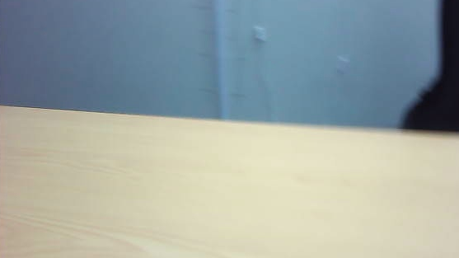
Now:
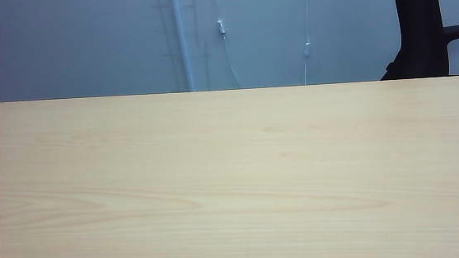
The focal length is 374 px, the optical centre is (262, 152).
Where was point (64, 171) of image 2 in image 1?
[111, 203]
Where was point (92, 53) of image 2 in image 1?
[131, 45]
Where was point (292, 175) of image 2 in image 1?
[325, 243]
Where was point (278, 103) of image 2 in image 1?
[314, 149]
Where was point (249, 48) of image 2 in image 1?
[284, 57]
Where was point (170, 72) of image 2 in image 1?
[203, 72]
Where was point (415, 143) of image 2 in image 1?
[447, 223]
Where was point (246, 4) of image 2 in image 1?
[287, 14]
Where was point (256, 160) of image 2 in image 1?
[291, 218]
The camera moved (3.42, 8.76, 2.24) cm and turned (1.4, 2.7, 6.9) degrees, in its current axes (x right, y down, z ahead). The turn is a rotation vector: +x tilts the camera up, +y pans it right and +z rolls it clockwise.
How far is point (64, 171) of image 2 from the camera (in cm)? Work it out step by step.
Match in image 1: (111, 203)
Lens distortion: small
Corrected for the turn = (111, 203) rotated by (-1.4, -2.7, -6.9) degrees = (97, 233)
Shift in y = 233 − 171 = 62 px
Pixels from centre = 233 − 152 = 81 px
Depth = (focal length × move down − pixels from centre × move ahead) / shift = (374 × 8.76 − 81 × 2.24) / 62 = (3276.24 − 181.44) / 62 = 3094.8 / 62 = 49.9 cm
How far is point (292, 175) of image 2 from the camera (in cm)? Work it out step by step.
Match in image 1: (325, 243)
Lens distortion: small
Corrected for the turn = (325, 243) rotated by (-1.4, -2.7, -6.9) degrees = (318, 245)
Shift in y = 245 − 175 = 70 px
Pixels from centre = 245 − 152 = 93 px
Depth = (focal length × move down − pixels from centre × move ahead) / shift = (374 × 8.76 − 93 × 2.24) / 70 = (3276.24 − 208.32) / 70 = 3067.92 / 70 = 43.8 cm
